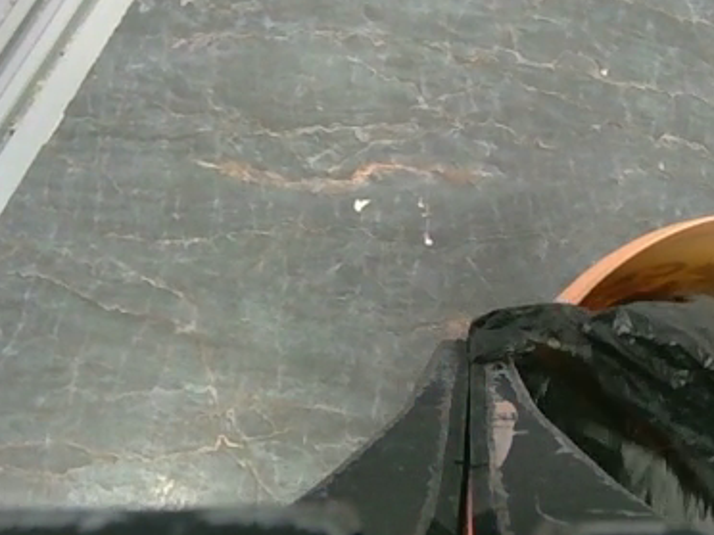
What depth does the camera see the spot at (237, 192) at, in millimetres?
Close to 518 millimetres.
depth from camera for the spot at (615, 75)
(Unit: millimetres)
Depth: 571 millimetres.
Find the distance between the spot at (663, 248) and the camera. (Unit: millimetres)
Estimated at 278 millimetres.
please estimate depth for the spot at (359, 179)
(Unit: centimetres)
Depth: 52.9 centimetres.
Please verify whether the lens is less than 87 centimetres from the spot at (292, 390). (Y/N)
Y
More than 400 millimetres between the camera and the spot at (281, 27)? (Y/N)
Y
